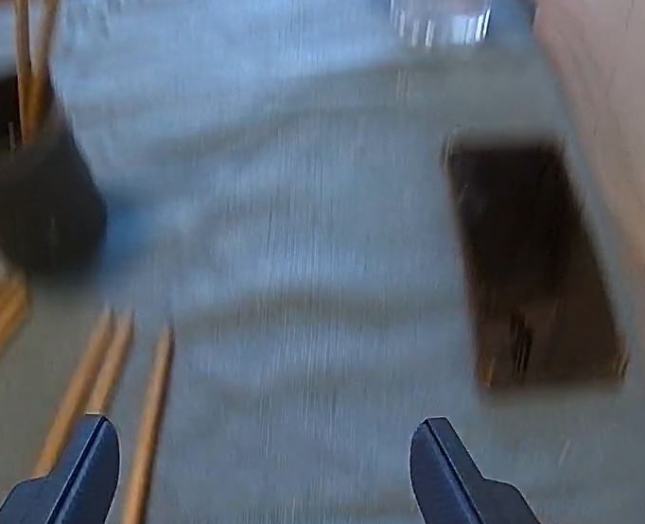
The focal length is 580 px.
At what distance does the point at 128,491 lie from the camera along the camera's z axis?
239mm

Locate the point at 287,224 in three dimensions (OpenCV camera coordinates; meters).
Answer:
(-0.020, -0.021, 0.322)

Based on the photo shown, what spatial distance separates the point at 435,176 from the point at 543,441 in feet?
0.540

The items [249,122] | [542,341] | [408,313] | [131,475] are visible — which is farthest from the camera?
[249,122]

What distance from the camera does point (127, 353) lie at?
280mm

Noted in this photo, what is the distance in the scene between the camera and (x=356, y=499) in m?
0.235

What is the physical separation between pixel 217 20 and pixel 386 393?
34.5 centimetres

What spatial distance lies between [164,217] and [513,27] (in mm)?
310

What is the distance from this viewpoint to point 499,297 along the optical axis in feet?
0.923

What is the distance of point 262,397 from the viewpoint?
0.265 m

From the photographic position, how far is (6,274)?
0.313m

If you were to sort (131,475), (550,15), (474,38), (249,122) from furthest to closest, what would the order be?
1. (550,15)
2. (474,38)
3. (249,122)
4. (131,475)

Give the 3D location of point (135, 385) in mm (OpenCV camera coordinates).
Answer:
(-91, 61, 270)

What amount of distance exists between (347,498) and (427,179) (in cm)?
18.7

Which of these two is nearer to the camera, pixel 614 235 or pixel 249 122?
pixel 614 235

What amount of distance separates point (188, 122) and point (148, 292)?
0.135 metres

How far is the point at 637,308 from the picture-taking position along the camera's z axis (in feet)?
0.906

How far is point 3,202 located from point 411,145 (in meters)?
0.238

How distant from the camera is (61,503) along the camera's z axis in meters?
0.082

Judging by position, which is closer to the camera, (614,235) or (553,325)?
(553,325)

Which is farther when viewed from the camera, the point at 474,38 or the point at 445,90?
the point at 474,38

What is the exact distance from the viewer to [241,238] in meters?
0.318

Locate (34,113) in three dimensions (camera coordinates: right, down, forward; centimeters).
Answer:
(-13.9, -7.4, 25.2)
